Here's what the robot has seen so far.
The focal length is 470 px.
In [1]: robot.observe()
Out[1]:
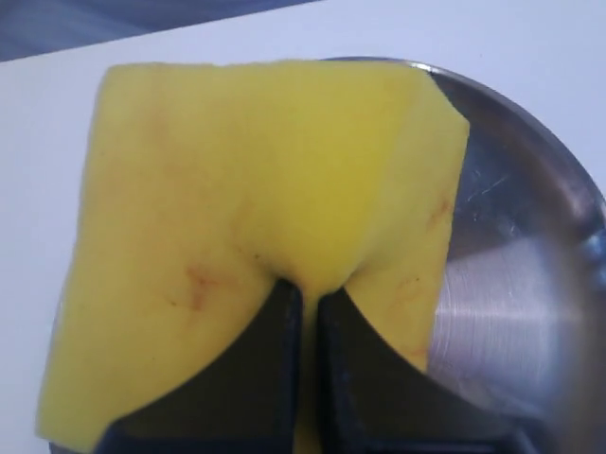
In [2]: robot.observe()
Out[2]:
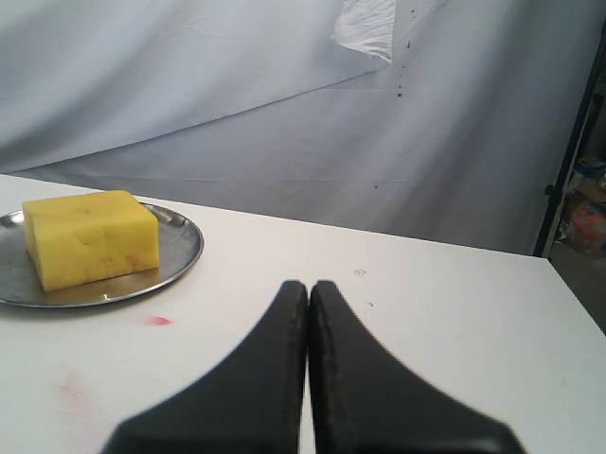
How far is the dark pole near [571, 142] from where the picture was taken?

1.157 metres

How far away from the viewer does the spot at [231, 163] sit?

1.246 metres

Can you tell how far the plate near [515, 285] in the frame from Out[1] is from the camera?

0.184 metres

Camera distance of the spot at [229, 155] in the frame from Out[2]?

1.239 metres

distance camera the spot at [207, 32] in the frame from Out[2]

1.127 metres

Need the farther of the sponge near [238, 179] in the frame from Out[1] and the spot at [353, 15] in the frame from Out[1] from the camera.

the spot at [353, 15] in the frame from Out[1]

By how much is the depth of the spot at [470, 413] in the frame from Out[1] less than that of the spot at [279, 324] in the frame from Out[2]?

0.031 metres

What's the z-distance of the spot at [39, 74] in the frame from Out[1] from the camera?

0.363 metres

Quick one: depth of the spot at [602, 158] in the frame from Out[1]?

0.198 metres

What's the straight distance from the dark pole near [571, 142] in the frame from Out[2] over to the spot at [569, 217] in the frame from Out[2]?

1.749 metres

